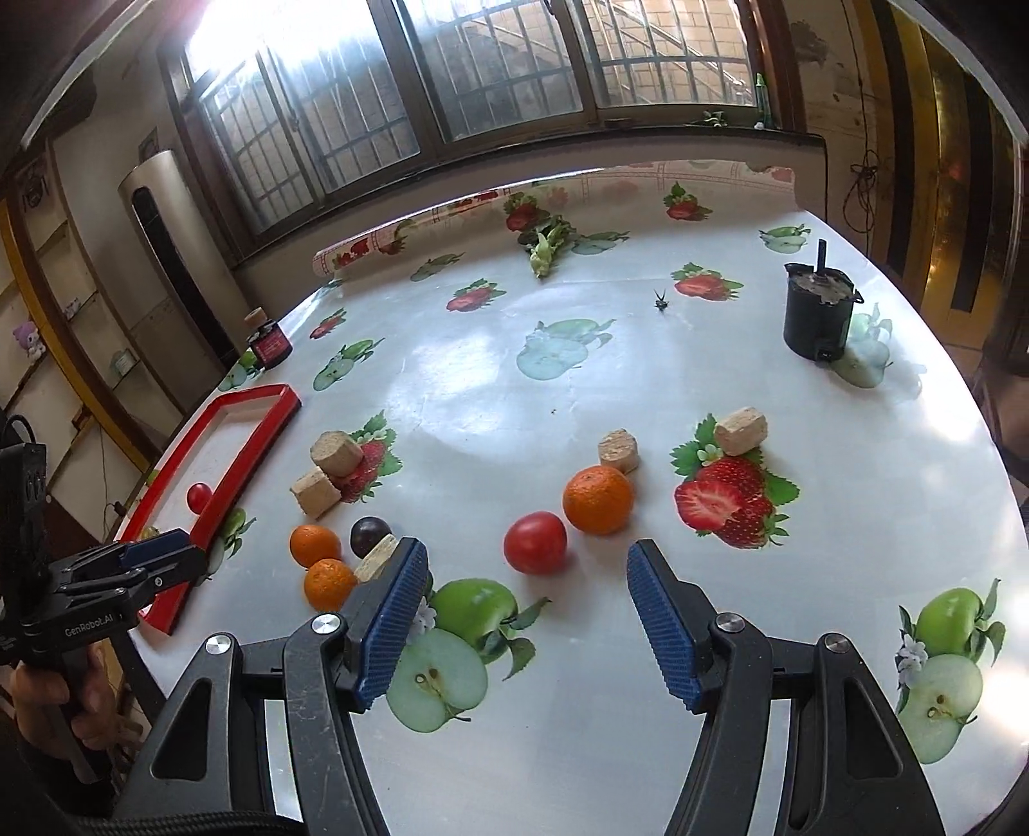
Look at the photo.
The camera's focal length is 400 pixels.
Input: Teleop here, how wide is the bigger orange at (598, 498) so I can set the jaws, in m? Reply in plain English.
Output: A gripper closing on the bigger orange at (598, 498) needs an opening of about 0.036 meters.
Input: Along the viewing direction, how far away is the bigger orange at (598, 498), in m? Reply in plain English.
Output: Along the camera's viewing axis, the bigger orange at (598, 498) is 0.191 meters out.
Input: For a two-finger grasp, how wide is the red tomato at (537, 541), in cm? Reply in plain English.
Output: Width-wise, the red tomato at (537, 541) comes in at 3.1 centimeters.
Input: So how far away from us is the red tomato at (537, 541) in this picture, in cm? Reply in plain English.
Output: The red tomato at (537, 541) has a depth from the camera of 18.8 centimeters.
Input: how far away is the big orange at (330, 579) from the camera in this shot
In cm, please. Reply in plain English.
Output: Along the camera's viewing axis, the big orange at (330, 579) is 19.7 centimeters out.
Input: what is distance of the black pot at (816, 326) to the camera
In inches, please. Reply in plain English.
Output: The black pot at (816, 326) has a depth from the camera of 9.0 inches.
